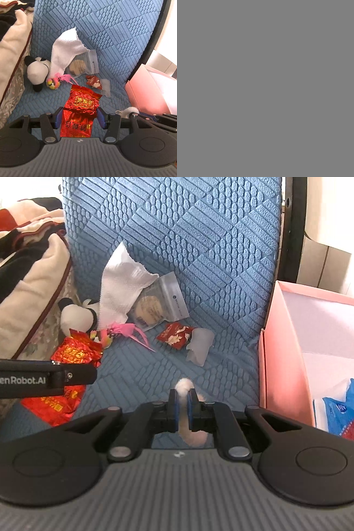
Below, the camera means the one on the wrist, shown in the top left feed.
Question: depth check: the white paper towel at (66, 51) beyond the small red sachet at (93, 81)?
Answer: No.

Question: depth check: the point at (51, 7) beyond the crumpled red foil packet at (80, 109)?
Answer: Yes.

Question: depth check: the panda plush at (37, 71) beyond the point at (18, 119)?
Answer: Yes.

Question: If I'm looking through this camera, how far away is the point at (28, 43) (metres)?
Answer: Approximately 0.225 metres.

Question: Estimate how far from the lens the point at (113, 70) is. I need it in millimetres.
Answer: It's about 351 millimetres away.

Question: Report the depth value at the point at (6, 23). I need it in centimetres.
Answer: 14.0 centimetres.

